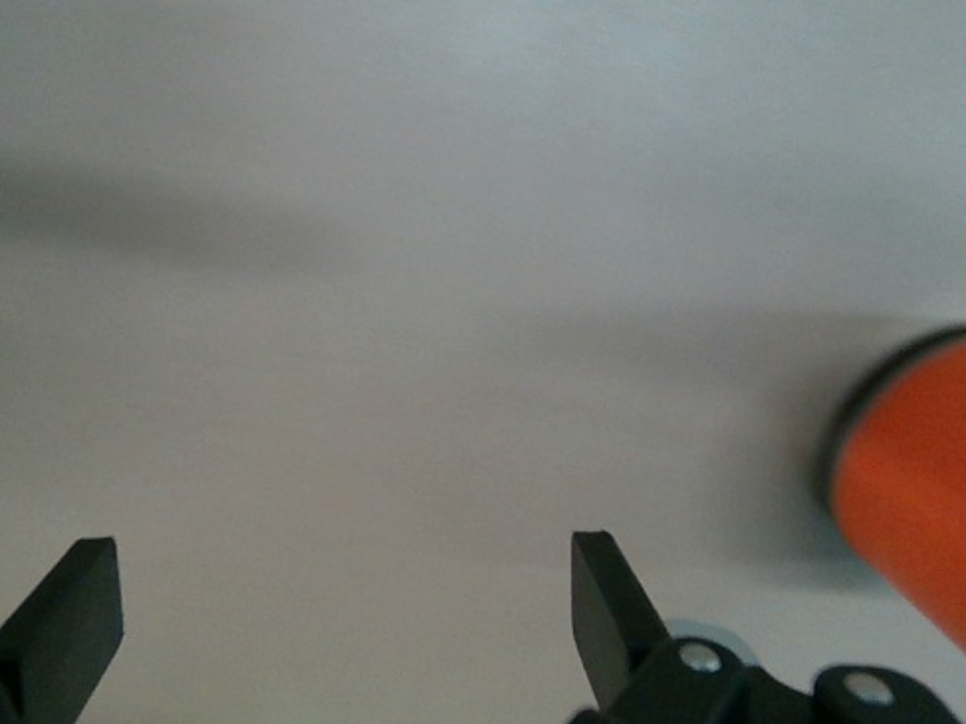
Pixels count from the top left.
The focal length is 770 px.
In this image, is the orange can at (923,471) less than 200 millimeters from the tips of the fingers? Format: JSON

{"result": false}

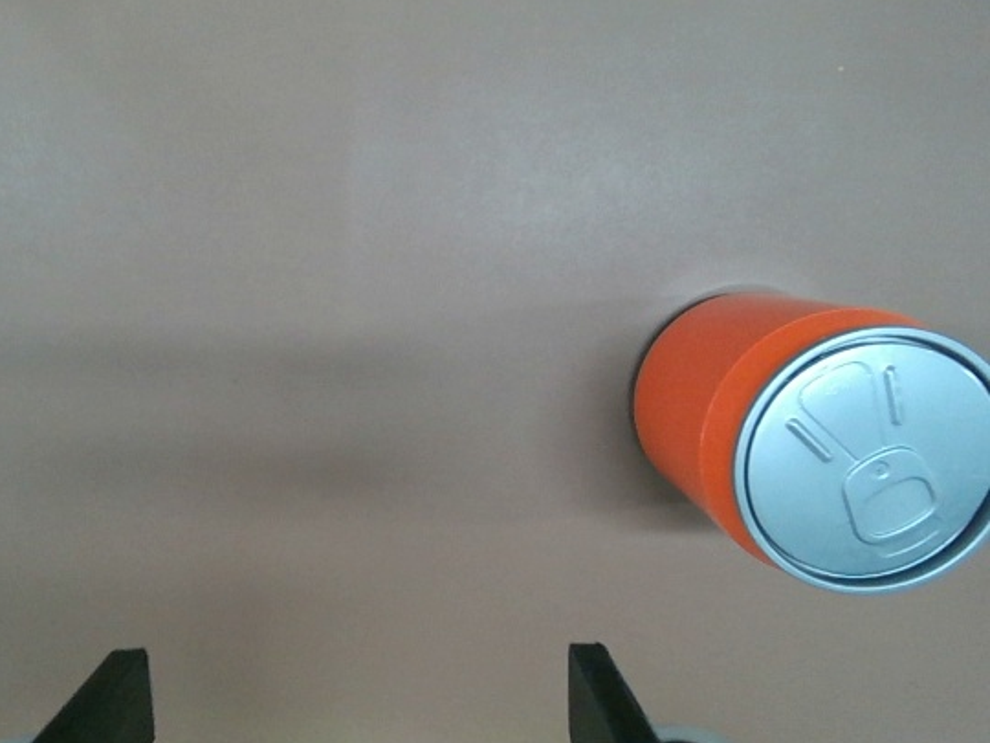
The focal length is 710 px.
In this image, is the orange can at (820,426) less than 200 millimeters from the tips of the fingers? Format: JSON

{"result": false}

